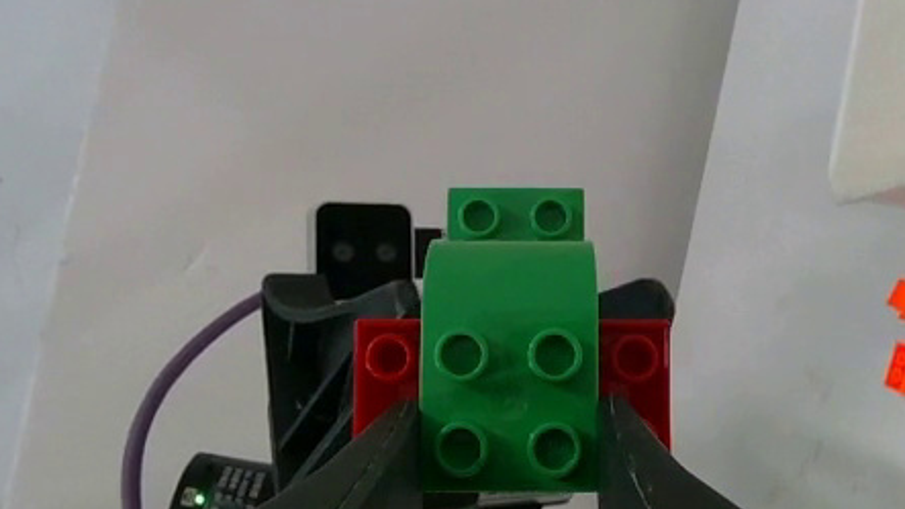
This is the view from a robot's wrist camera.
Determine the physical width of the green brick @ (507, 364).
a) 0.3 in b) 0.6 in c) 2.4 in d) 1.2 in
d) 1.2 in
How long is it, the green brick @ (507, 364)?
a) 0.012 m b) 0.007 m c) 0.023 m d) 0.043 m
d) 0.043 m
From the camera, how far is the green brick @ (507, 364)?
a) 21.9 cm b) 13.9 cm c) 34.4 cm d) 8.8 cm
b) 13.9 cm
